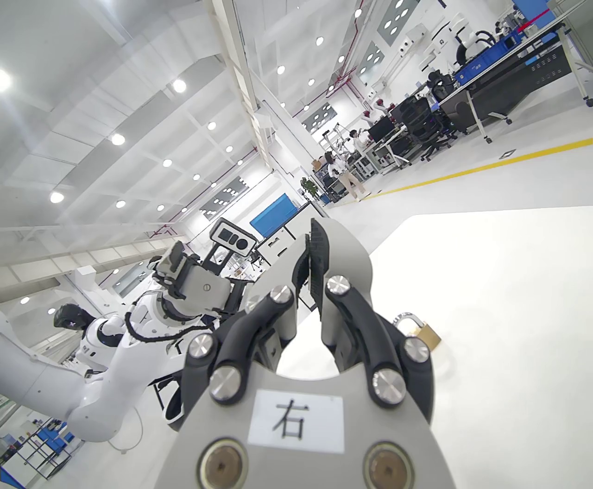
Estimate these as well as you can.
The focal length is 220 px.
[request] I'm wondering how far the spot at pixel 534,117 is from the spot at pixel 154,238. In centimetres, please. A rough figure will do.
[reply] 735
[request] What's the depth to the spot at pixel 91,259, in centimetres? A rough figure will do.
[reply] 431
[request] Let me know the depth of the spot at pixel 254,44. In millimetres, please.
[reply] 3528
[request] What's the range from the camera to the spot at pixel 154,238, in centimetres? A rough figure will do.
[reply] 572
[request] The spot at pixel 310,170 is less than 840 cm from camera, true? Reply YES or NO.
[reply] YES
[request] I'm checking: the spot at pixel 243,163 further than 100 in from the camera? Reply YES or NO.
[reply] YES
